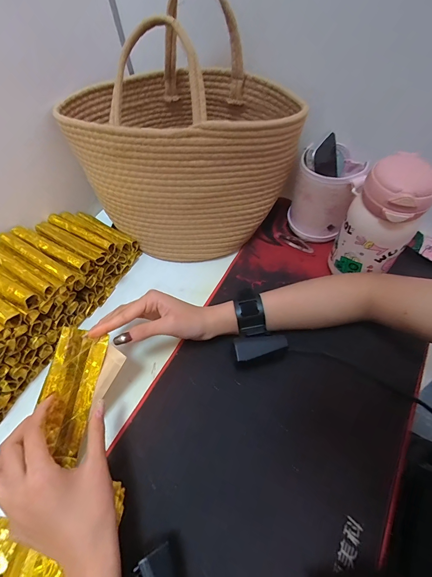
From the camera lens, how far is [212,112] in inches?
19.59

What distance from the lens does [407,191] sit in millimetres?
327

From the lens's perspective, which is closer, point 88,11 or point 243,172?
point 243,172

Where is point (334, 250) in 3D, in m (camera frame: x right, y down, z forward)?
(0.174, -0.056, 0.453)

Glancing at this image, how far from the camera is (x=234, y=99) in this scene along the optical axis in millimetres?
467

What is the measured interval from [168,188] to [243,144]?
0.114m

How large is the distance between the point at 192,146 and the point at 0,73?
40.1 centimetres

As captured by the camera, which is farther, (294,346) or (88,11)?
(88,11)

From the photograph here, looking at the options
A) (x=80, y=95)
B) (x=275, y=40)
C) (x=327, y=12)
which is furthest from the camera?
(x=80, y=95)

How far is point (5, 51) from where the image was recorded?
0.493 m

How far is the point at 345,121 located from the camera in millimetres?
395

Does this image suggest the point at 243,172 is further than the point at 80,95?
No

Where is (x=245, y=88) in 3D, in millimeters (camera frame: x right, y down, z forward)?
(43, -296, 456)

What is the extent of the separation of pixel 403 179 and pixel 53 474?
44.9cm

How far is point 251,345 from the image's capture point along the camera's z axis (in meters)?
0.376

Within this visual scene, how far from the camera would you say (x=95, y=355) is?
350 mm

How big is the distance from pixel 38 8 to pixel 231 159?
38.5cm

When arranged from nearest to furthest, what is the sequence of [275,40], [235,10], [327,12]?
[327,12] < [275,40] < [235,10]

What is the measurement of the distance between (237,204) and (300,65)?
0.176m

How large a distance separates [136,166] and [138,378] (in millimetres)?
277

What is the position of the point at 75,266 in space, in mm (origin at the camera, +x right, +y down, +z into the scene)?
(-185, -28, 404)

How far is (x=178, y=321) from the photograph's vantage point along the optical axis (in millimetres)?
358

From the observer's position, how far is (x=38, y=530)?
0.849 ft
